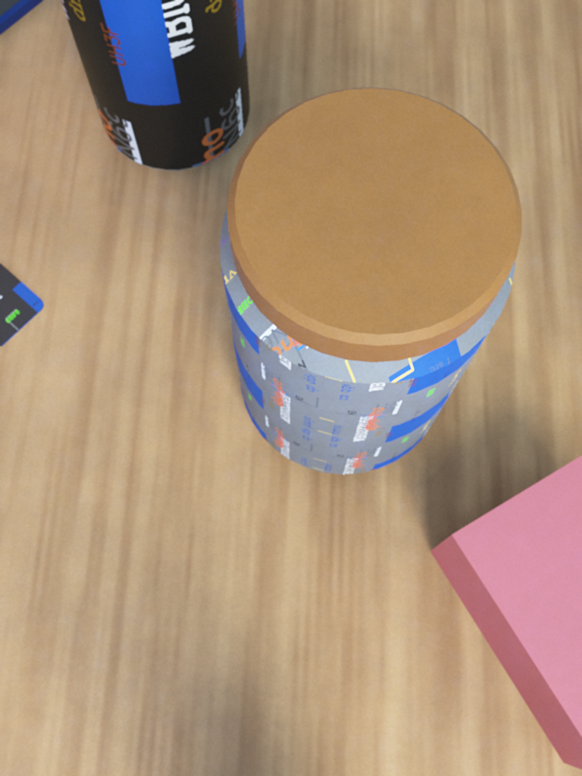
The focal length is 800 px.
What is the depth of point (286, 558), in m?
0.298
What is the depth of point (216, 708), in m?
0.281
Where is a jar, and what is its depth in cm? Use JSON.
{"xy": [364, 270], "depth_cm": 19.2}
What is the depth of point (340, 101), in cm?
20.7
